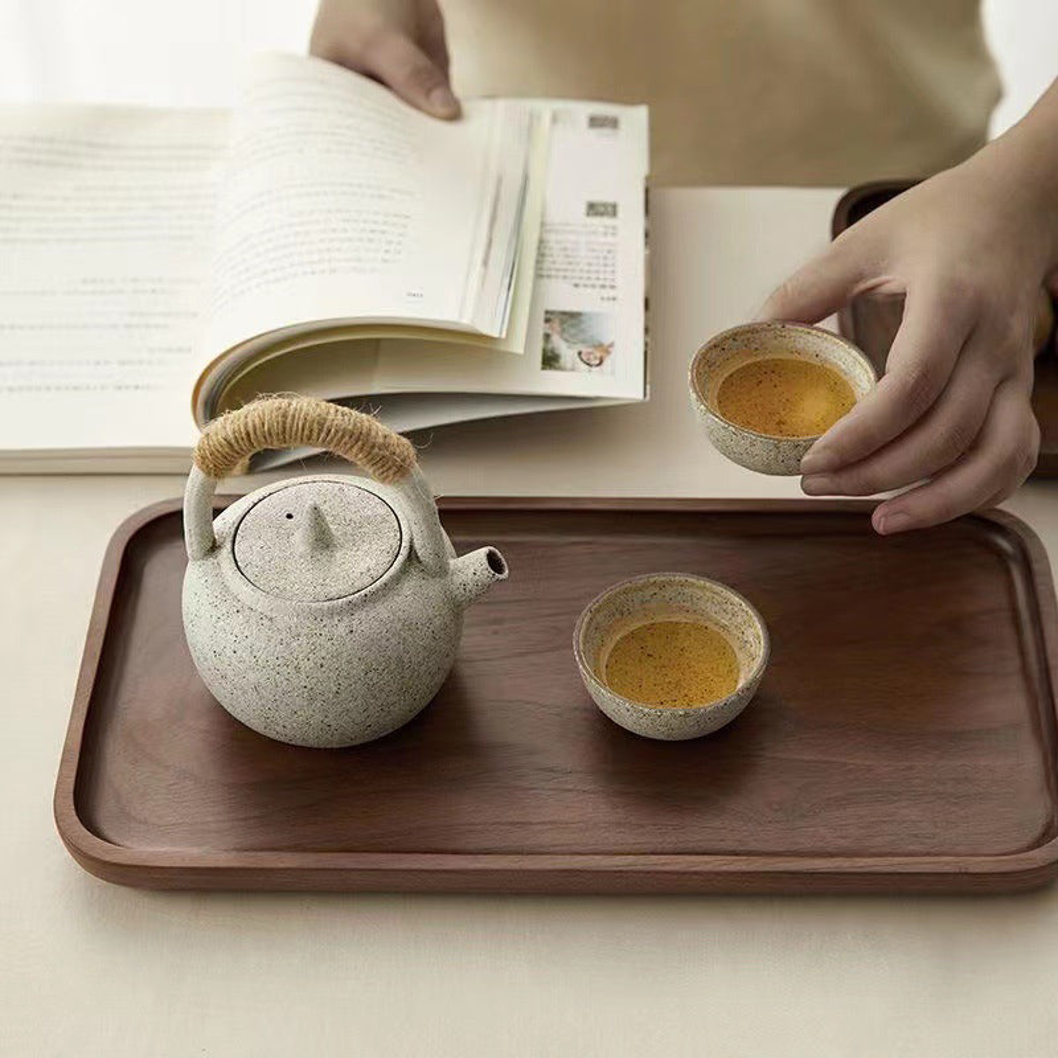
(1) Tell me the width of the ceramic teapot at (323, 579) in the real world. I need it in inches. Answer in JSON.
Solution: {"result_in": 5.0}
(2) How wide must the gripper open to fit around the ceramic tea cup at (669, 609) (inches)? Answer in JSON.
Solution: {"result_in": 2.9}
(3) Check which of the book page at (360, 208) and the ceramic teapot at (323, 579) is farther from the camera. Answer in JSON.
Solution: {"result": "book page"}
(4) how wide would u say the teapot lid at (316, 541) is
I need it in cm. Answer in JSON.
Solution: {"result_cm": 6.0}
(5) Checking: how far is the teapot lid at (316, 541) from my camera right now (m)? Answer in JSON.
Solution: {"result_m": 0.767}
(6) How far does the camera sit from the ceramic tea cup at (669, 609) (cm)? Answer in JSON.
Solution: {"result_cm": 82.6}
